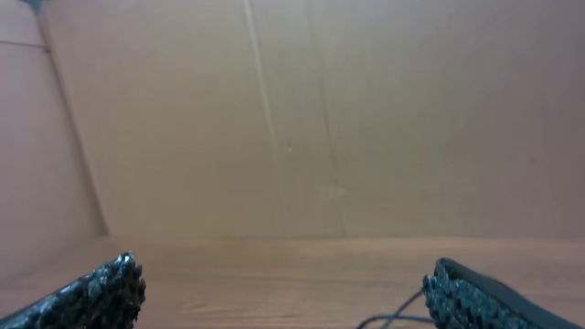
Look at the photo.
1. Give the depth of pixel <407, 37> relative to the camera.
That's 21.5 inches.
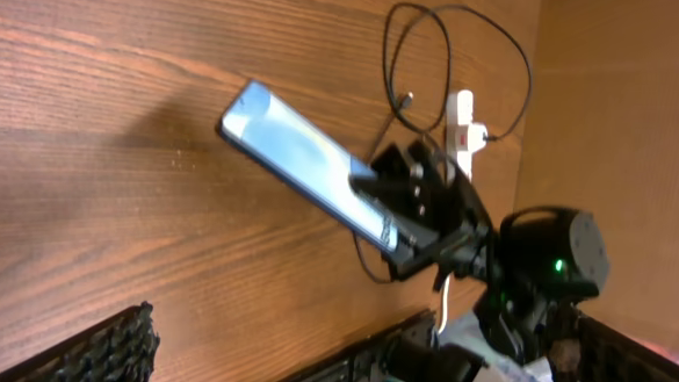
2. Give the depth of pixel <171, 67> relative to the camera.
That's 13.0 inches.
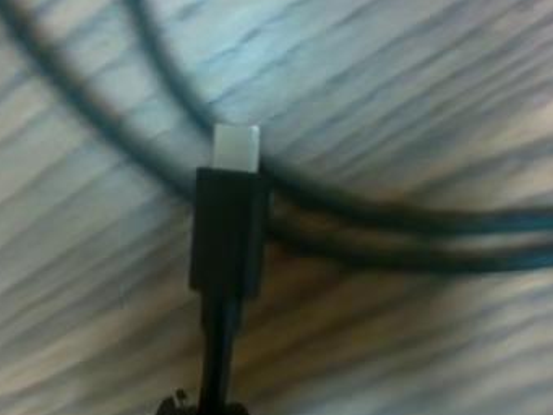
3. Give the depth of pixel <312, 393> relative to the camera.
That's 4.4 inches.
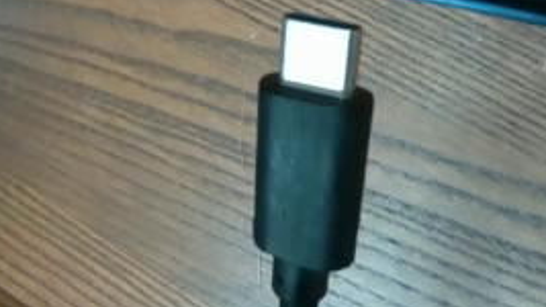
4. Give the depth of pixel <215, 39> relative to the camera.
That's 9.7 inches.
